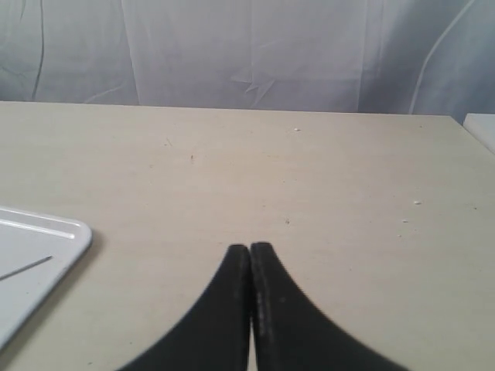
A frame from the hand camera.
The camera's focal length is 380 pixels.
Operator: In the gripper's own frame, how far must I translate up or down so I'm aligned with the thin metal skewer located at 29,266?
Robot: down by 0.134 meters
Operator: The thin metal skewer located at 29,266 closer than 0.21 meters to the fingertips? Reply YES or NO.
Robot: NO
